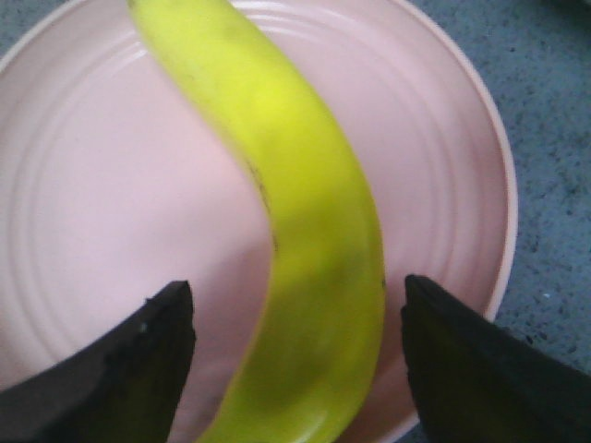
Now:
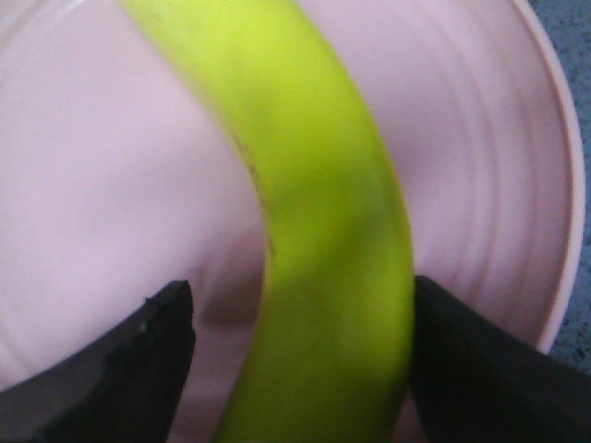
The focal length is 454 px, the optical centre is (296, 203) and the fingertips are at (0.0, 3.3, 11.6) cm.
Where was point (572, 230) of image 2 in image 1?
[508, 229]
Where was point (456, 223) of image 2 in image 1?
[423, 234]
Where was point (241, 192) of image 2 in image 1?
[253, 213]
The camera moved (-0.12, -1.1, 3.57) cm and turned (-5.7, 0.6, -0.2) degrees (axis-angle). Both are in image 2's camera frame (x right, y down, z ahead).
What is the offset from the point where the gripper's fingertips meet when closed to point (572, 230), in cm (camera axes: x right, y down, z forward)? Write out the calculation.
In image 1: (508, 229)
Lens distortion: small
With the camera's turn undone = (508, 229) rotated by (5.7, -0.6, 0.2) degrees = (502, 185)
Disparity in x = 502 − 572 = -70 px
Pixels from centre = 502 − 296 = 206 px
Depth = (focal length × move right − pixels from centre × move ahead) / disparity = (454 × (-0.12) − 206 × 3.57) / (-70) = (-54.48 − 735.42) / (-70) = -789.9 / (-70) = 11.3 cm
Right of the camera = (x − centre x) × depth / focal length = (572 − 296) × 11.3 / 454 = 6.9 cm
Down from the camera = (y − centre y) × depth / focal length = (230 − 203) × 11.3 / 454 = 0.7 cm
From the fingertips = (right, down, depth) − fingertips = (6.9, 0.7, 11.3) − (0.0, 3.3, 11.6) = (6.9, -2.6, -0.3) cm
Between the fingers? no
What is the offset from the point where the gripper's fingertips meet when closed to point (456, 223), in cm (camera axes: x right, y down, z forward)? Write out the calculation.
In image 1: (423, 234)
Lens distortion: small
With the camera's turn undone = (423, 234) rotated by (5.7, -0.6, 0.2) degrees = (418, 189)
Disparity in x = 418 − 456 = -38 px
Pixels from centre = 418 − 296 = 122 px
Depth = (focal length × move right − pixels from centre × move ahead) / disparity = (454 × (-0.12) − 122 × 3.57) / (-38) = (-54.48 − 435.54) / (-38) = -490.02 / (-38) = 12.9 cm
Right of the camera = (x − centre x) × depth / focal length = (456 − 296) × 12.9 / 454 = 4.5 cm
Down from the camera = (y − centre y) × depth / focal length = (223 − 203) × 12.9 / 454 = 0.6 cm
From the fingertips = (right, down, depth) − fingertips = (4.5, 0.6, 12.9) − (0.0, 3.3, 11.6) = (4.5, -2.7, 1.3) cm
Between the fingers? no
